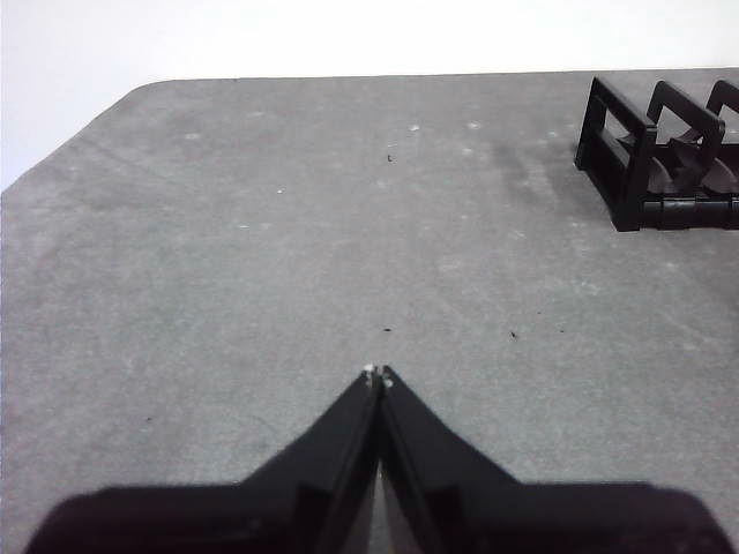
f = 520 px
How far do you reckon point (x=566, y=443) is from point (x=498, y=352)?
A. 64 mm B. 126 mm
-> A.
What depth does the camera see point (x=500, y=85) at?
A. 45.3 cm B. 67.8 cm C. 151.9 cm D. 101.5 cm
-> B.
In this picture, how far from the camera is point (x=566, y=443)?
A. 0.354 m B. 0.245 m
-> B.
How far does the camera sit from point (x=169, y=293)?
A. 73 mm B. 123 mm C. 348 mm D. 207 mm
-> C.
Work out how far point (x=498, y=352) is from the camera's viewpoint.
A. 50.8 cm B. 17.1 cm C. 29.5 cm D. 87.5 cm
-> C.
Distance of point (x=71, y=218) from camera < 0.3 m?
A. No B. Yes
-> A.
